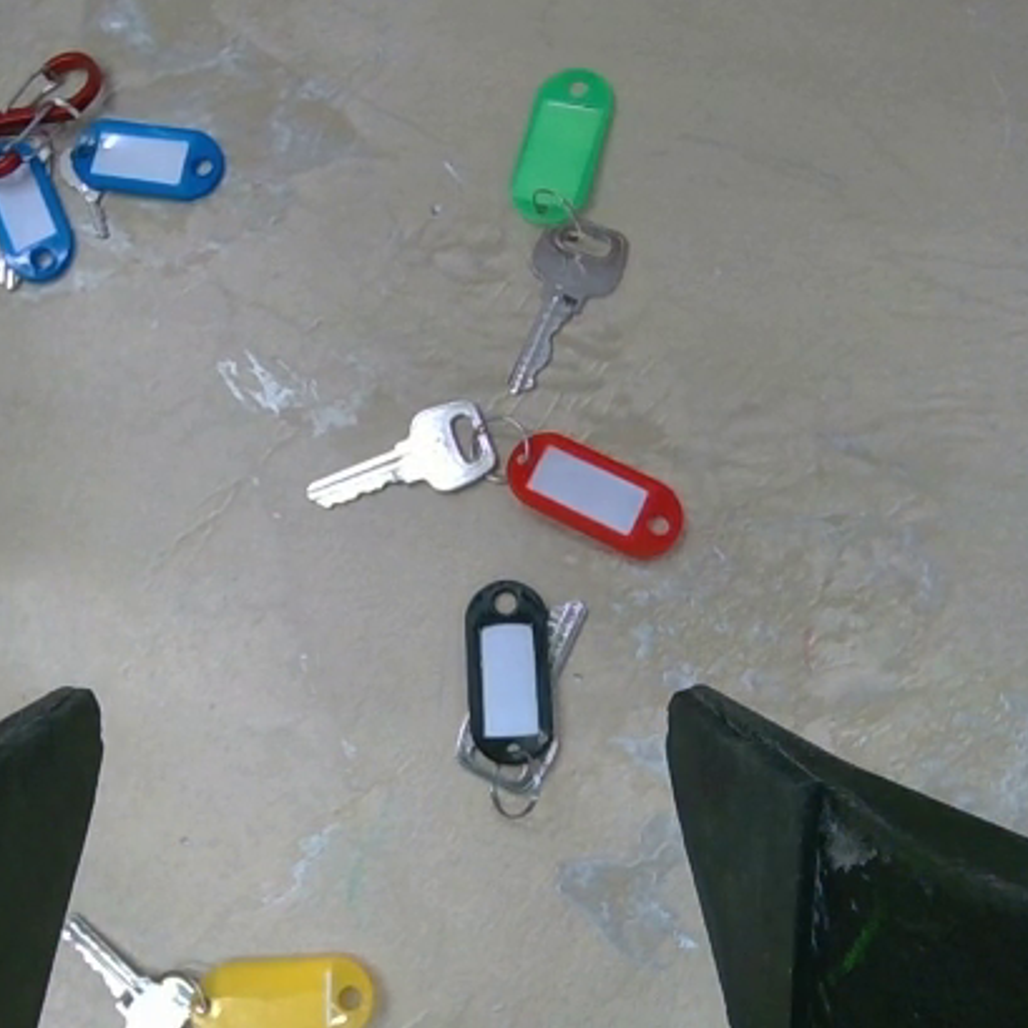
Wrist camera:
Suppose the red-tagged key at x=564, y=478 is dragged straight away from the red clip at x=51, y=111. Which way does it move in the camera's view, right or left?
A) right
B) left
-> A
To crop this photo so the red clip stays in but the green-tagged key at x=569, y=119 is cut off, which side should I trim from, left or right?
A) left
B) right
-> B
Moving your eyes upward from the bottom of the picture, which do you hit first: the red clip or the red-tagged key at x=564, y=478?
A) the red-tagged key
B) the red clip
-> A
